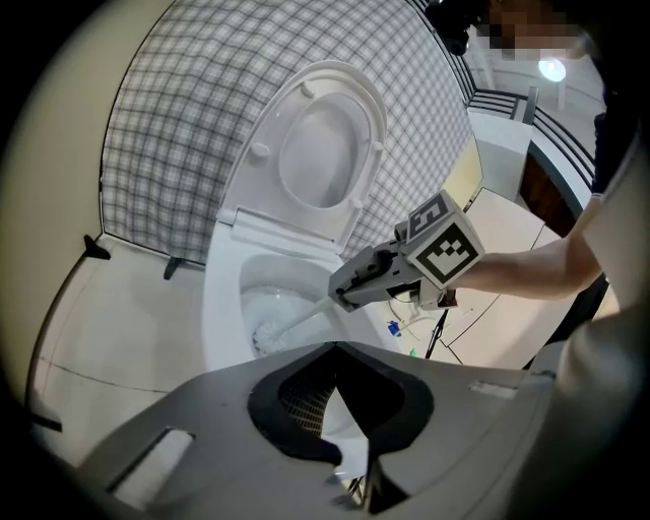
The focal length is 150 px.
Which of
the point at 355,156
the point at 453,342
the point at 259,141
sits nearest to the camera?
the point at 259,141

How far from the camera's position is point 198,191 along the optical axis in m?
0.465

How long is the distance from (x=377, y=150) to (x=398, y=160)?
1.573ft

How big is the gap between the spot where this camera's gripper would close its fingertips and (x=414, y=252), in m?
0.104

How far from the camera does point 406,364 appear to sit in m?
0.064

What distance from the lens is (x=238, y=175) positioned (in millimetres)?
278

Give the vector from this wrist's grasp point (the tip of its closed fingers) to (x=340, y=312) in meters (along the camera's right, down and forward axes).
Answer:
(0.027, 0.081, 0.288)

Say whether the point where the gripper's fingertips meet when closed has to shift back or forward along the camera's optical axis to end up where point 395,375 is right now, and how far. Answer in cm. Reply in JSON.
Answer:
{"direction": "back", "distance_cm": 5.6}

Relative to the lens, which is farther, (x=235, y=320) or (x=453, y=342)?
(x=453, y=342)

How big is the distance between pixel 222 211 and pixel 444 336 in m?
2.074

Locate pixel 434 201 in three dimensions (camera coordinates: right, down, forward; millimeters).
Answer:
(124, -71, 152)

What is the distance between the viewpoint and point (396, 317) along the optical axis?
130.3cm

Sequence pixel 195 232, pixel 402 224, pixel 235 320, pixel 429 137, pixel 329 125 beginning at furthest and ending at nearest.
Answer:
pixel 429 137 → pixel 195 232 → pixel 329 125 → pixel 402 224 → pixel 235 320

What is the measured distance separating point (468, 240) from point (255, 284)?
0.411 meters

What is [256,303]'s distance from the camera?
1.249 ft

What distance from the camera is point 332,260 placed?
45.4 cm

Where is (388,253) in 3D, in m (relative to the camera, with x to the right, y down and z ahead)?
(0.093, -0.013, 0.226)

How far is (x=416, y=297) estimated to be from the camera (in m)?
0.185

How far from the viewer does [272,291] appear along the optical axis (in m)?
0.417

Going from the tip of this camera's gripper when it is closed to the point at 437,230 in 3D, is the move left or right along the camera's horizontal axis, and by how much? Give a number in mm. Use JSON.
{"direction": "right", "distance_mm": 94}

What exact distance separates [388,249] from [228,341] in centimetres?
24.9

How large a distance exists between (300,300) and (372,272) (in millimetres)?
305

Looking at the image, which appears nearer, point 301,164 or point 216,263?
point 216,263

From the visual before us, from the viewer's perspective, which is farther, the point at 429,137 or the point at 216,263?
the point at 429,137

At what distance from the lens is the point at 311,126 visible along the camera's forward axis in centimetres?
33.2

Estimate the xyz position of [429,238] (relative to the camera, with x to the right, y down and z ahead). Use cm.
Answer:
(9.6, -2.3, 12.9)

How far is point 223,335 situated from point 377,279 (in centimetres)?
20.2
